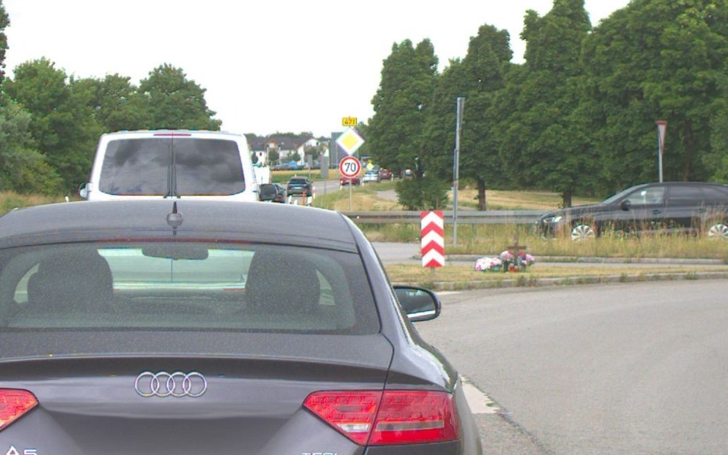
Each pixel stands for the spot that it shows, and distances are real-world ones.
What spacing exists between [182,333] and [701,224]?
39.8 metres

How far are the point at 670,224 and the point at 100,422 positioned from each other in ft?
136

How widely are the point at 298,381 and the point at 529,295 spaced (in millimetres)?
23717

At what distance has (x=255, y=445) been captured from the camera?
240 inches

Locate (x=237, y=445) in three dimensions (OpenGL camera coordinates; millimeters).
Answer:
(-324, -556, -6097)

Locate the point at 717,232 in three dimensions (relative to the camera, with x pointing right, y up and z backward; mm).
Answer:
(6775, -95, -46083)

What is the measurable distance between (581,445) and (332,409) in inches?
292

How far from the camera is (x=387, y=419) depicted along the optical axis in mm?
6180

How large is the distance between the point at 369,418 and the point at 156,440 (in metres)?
0.55

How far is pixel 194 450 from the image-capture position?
243 inches

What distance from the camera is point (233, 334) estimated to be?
6628 mm

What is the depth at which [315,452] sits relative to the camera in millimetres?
6103

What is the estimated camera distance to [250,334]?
21.8 ft

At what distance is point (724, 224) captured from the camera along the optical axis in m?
45.5

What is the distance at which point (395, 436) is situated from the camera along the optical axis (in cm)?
617

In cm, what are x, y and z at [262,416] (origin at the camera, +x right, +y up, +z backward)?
(-26, -48, -611)

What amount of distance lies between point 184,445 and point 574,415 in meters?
9.18

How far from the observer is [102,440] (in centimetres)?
603
